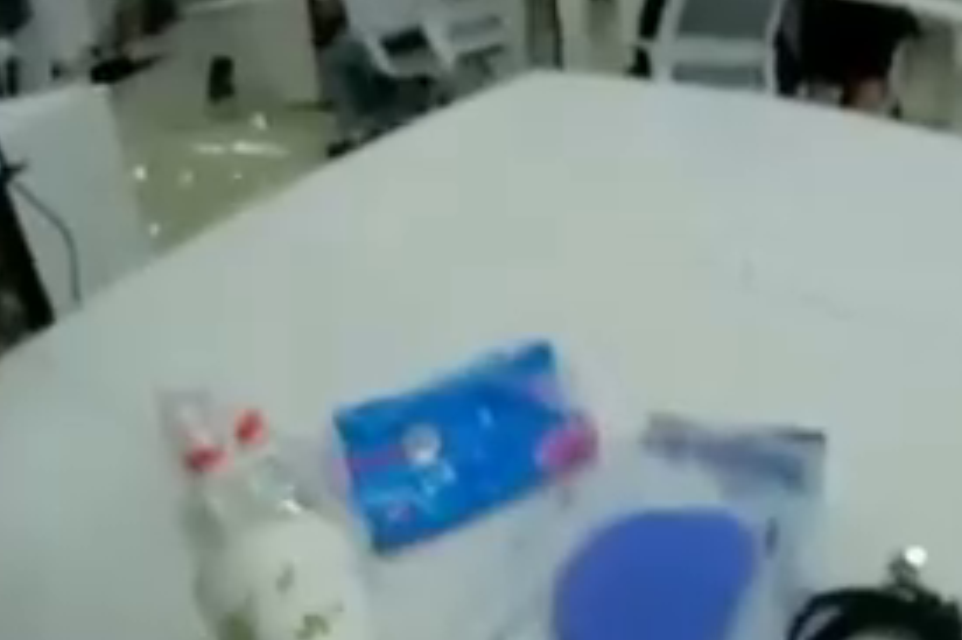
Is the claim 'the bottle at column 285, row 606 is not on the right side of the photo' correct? Yes
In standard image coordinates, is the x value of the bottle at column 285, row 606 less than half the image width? Yes
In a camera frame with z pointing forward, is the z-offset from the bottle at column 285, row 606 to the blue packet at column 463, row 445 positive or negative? Positive
